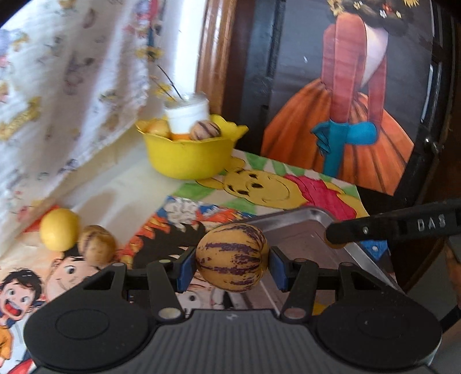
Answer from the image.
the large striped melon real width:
0.047 metres
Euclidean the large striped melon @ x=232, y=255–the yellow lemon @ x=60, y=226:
0.225 metres
